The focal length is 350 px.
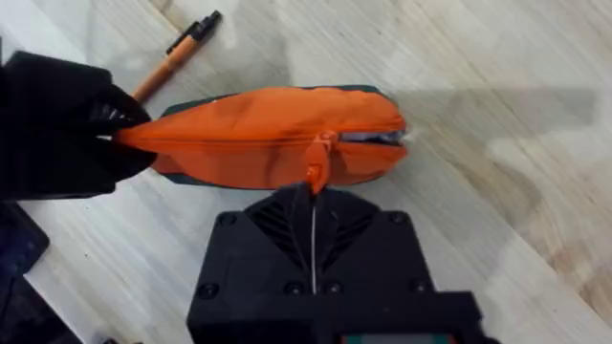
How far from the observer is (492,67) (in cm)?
27.4

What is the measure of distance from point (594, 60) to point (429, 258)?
0.197m

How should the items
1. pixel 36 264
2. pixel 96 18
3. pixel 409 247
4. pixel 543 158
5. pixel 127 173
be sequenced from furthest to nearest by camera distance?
1. pixel 36 264
2. pixel 96 18
3. pixel 543 158
4. pixel 127 173
5. pixel 409 247

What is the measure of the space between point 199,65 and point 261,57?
0.062 metres

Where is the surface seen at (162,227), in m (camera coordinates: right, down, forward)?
(-0.156, 0.064, 0.367)

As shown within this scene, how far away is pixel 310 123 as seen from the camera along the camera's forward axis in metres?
0.230

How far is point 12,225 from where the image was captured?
400 mm

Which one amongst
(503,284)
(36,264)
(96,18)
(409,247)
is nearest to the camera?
(409,247)

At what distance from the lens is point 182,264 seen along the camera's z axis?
36.9 cm

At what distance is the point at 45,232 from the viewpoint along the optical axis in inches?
15.95

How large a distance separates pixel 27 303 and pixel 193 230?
1.791 metres

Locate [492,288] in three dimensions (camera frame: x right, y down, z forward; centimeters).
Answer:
(15.7, 10.5, 30.0)

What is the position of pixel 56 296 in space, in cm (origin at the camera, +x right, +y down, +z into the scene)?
(-30.3, 15.6, 41.7)

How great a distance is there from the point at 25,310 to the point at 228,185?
1.909 metres

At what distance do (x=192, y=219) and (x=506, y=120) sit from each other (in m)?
0.301

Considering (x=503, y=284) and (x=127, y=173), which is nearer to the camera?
(x=127, y=173)

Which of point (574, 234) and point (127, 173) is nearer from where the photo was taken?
point (127, 173)

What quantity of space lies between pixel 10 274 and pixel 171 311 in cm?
20.8

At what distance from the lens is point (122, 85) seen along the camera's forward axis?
1.152ft

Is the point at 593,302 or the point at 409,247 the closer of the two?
the point at 409,247

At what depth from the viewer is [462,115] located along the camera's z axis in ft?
0.933

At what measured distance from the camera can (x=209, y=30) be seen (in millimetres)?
317

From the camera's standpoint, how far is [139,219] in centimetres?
37.2
